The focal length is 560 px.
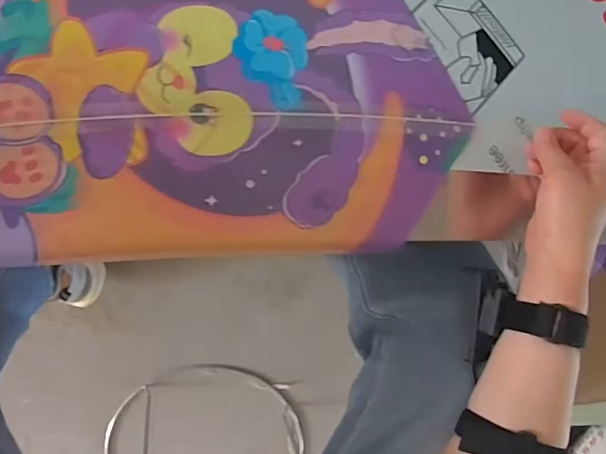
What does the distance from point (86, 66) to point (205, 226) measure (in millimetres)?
146

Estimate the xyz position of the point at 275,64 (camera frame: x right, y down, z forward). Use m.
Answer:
(-0.017, -0.119, 0.394)

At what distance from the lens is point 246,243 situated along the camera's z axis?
41.0cm

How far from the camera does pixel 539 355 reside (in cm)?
35.6

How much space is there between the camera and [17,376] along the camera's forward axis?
82.1 cm

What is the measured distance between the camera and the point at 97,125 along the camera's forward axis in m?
0.37

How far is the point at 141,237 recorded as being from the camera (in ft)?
1.28

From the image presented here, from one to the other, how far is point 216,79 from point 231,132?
4.1 centimetres

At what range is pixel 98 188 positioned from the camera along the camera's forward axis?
14.87 inches

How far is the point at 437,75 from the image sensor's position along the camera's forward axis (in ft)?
1.38

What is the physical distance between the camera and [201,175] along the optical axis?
0.39m

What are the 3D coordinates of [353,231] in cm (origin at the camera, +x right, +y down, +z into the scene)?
(3.8, 0.3, 42.3)

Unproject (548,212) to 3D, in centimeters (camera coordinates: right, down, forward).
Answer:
(17.5, -1.7, 36.8)

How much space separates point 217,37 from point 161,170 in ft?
0.35

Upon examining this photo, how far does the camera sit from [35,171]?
363 millimetres
